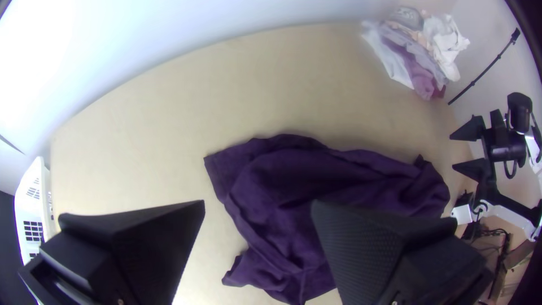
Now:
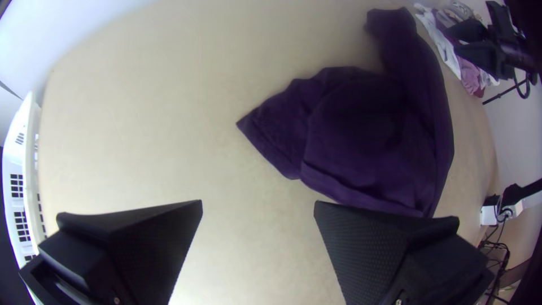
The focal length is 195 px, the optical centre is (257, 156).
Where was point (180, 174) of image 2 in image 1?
hidden
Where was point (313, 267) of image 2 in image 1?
hidden
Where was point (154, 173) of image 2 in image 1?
hidden
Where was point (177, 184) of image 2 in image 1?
hidden
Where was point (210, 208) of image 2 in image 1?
hidden
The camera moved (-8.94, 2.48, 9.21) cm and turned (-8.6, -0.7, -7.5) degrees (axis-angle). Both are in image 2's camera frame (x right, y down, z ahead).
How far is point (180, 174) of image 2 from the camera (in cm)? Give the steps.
Match in image 1: hidden, so can't triangulate
Estimated depth: about 20.0 cm
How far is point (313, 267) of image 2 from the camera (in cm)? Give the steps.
Match in image 1: hidden, so can't triangulate
Estimated depth: about 18.9 cm
